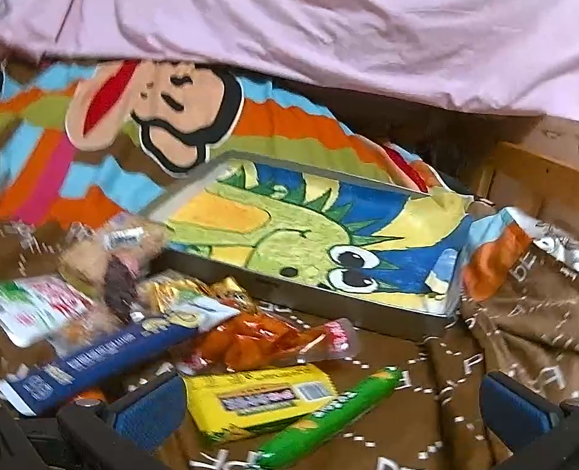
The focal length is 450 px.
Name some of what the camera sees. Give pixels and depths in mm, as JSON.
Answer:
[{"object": "yellow packet", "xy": [261, 397], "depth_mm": 273}, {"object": "white-and-green pouch", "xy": [36, 308], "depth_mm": 316}, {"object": "shallow metal tray", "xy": [303, 301], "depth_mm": 406}, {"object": "green sausage stick", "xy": [328, 424], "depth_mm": 247}, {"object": "orange pack", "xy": [261, 340], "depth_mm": 320}, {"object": "long blue packet", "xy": [104, 361], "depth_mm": 248}]

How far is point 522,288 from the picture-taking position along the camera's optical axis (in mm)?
401

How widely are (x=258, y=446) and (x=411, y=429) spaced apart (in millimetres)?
95

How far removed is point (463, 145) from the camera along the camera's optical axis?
0.88m

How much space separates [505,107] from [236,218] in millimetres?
481

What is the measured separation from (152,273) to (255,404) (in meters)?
0.22

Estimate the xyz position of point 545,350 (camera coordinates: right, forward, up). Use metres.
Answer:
(0.181, 0.276, -0.081)

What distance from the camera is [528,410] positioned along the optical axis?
91 mm

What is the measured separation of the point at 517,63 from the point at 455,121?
0.28 meters

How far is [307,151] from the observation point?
0.67 meters

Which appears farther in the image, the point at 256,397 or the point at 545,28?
the point at 545,28

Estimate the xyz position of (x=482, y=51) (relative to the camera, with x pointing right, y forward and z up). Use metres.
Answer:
(0.324, 0.684, 0.324)

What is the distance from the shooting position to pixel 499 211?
53.1 centimetres

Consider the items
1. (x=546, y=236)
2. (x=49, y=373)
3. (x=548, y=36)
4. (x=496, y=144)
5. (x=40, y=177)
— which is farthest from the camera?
(x=496, y=144)

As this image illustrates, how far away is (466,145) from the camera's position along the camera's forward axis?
0.88 m

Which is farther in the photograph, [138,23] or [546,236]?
[138,23]

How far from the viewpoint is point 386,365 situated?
0.34 m

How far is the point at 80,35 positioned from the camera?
0.84 meters
